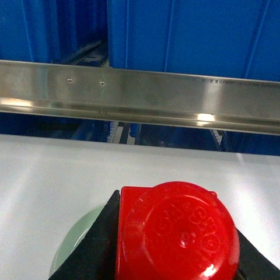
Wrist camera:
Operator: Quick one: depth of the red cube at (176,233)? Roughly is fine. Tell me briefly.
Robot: 6 cm.
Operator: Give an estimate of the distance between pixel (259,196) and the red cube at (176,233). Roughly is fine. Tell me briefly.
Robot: ~43 cm
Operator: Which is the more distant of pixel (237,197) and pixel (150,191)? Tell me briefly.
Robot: Probably pixel (237,197).
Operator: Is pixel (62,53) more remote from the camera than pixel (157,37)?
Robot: Yes.
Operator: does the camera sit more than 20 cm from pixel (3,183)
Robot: Yes.
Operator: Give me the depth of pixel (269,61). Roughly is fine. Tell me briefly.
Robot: 38 cm from the camera.
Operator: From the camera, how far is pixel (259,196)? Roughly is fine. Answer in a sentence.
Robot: It's roughly 43 cm from the lens.
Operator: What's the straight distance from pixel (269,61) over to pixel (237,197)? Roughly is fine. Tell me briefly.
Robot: Somewhere around 24 cm.
